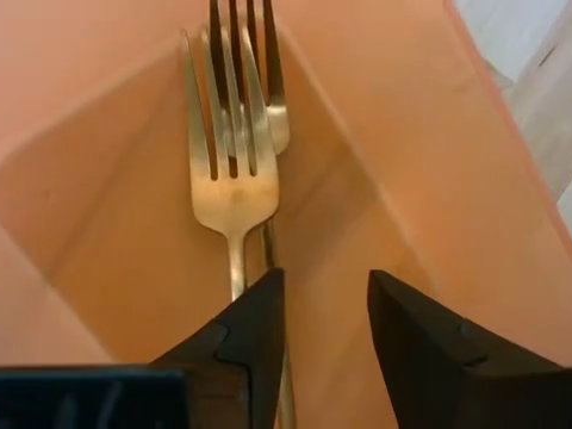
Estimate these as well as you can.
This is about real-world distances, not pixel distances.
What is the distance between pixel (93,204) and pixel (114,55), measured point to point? 1.8 in
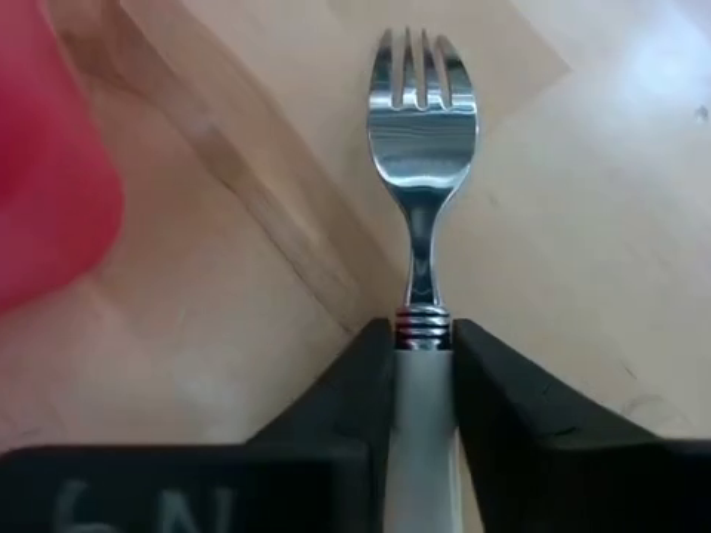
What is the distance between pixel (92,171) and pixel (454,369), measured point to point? 3.1 in
